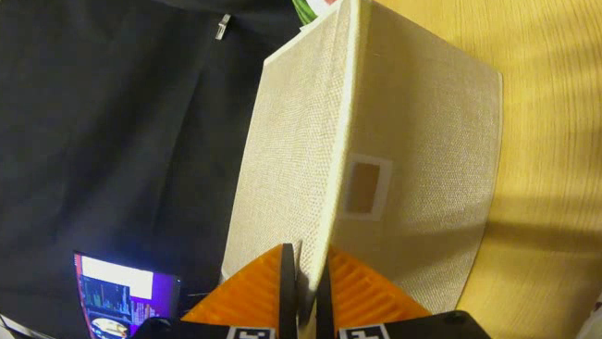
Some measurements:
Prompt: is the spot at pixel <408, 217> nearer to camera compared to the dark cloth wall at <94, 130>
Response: yes

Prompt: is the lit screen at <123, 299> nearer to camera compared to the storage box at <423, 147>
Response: no

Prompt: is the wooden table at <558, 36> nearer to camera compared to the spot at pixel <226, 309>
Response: no

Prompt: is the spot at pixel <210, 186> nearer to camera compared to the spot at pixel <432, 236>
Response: no

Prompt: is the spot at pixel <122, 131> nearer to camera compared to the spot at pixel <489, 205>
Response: no

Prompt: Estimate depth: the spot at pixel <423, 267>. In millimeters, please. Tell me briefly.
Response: About 189 mm from the camera.

